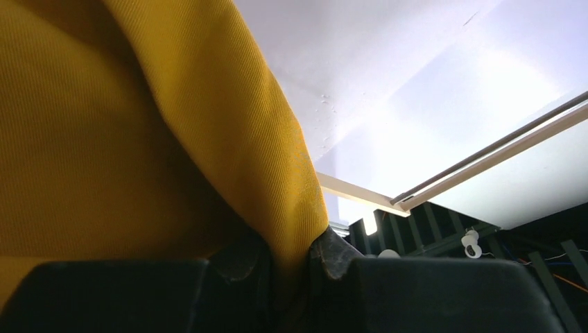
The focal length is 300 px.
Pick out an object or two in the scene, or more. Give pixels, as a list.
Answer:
- skirt [173,125]

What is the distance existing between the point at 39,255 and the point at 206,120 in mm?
81

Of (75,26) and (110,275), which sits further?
(75,26)

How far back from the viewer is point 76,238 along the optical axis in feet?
0.373

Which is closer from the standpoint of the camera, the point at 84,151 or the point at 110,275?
the point at 110,275

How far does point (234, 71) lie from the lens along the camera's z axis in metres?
0.099

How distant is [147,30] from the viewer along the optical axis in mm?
98

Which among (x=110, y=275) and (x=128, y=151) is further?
(x=128, y=151)

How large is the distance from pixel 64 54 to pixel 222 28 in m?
0.059

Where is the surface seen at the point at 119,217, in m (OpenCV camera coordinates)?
(-0.069, 0.019, 0.118)

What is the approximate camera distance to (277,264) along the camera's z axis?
93 millimetres

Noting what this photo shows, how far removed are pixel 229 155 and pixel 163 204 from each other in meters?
0.042

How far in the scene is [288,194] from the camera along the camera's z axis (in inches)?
3.77

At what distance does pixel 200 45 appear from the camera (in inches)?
3.98

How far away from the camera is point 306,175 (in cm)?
10.3

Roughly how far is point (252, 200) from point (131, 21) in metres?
0.070

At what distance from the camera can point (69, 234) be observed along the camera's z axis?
0.113m

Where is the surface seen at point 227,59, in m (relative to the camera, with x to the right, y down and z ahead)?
(-0.022, -0.036, 0.100)
